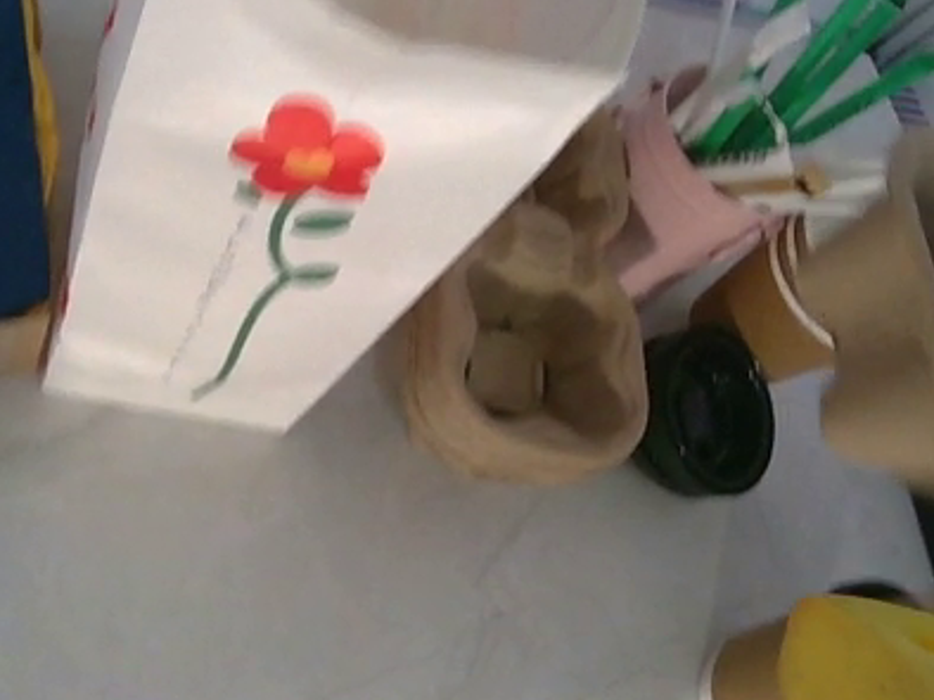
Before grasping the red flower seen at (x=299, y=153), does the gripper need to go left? yes
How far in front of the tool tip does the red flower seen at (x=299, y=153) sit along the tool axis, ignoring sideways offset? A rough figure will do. 17cm
